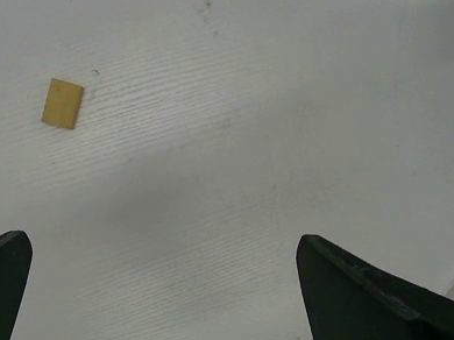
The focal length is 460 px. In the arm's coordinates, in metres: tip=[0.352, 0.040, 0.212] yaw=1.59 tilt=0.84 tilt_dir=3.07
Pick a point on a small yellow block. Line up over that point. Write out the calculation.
Small yellow block: at (64, 96)
Spot straight below the gripper: (150, 200)
Offset right in the image ≈ -0.061 m
Offset up in the image ≈ 0.075 m
Image right, in the arm's axes = (cos(yaw), sin(yaw)) = (cos(1.59), sin(1.59)) = (-0.019, 1.000)
Image up, in the arm's axes = (-sin(yaw), cos(yaw)) = (-1.000, -0.019)
Move = offset right · image right + offset up · image up = -0.061 · (-0.019, 1.000) + 0.075 · (-1.000, -0.019) = (-0.074, -0.062) m
Goal = tip + move = (0.352, 0.040) + (-0.074, -0.062) = (0.278, -0.022) m
Length of the move = √((-0.074)² + (-0.062)²) = 0.097 m
Already lined up (within 0.02 m)? 0.097 ≥ 0.02, so no
